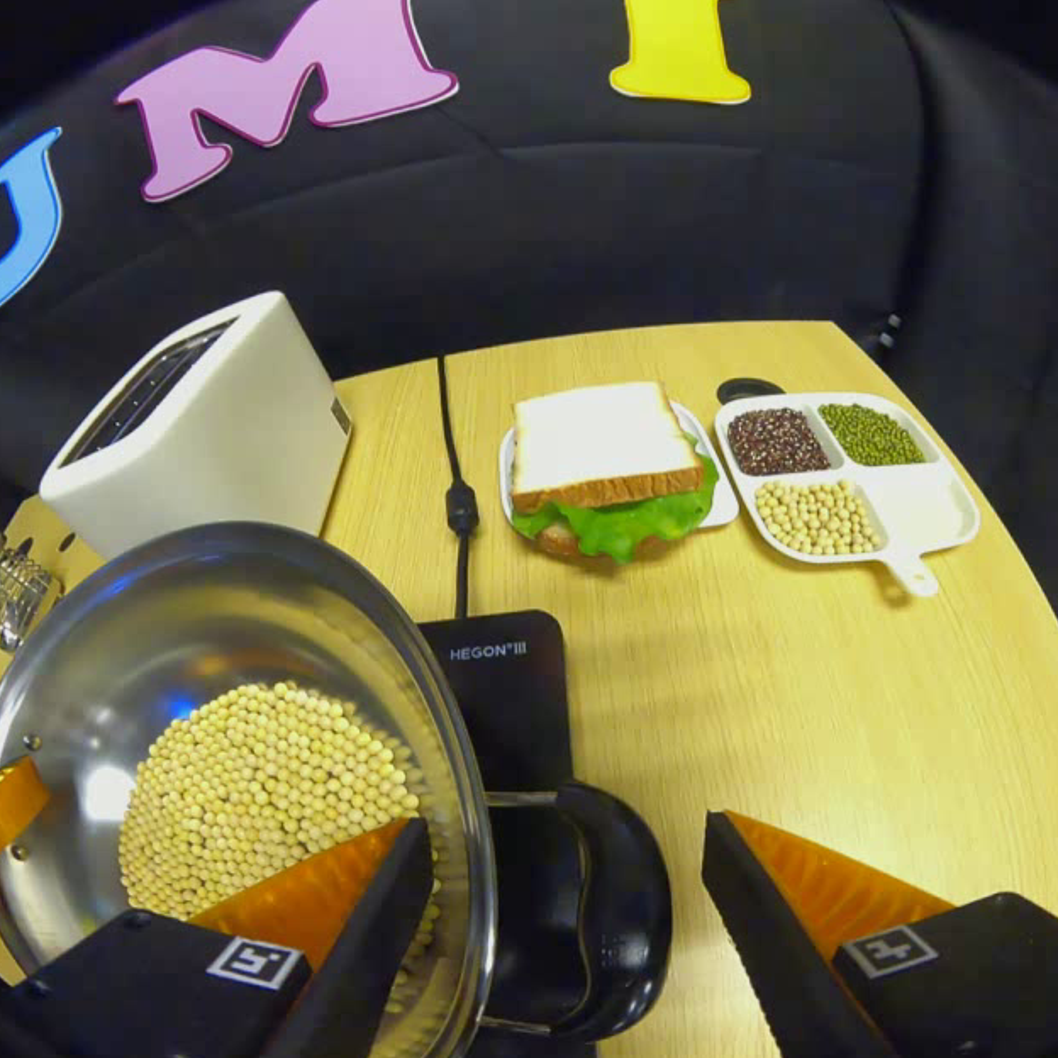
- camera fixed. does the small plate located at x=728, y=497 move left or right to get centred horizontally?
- left
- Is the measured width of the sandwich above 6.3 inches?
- nope
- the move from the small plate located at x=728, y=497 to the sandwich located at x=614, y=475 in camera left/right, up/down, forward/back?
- left 2.7 inches; up 0.2 inches; back 1.0 inches
